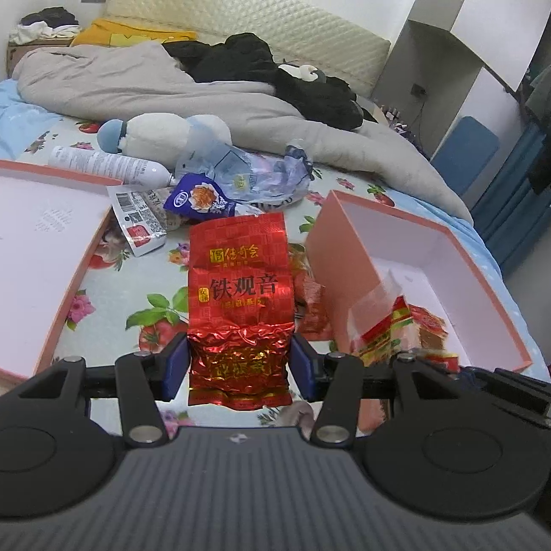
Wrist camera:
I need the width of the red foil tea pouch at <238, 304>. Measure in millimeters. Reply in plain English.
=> From the image, the width of the red foil tea pouch at <238, 304> is estimated at 52 mm.
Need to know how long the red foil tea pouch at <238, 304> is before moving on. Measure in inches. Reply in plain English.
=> The object referred to as the red foil tea pouch at <238, 304> is roughly 3.9 in long.
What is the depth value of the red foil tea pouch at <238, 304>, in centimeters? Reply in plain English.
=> The red foil tea pouch at <238, 304> sits 15.7 cm from the camera.
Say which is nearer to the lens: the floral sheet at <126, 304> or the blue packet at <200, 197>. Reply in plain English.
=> Between the floral sheet at <126, 304> and the blue packet at <200, 197>, the one closer to the camera is the floral sheet.
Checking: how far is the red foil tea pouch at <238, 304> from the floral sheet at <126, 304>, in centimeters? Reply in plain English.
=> The straight-line distance between the red foil tea pouch at <238, 304> and the floral sheet at <126, 304> is 24.6 cm.
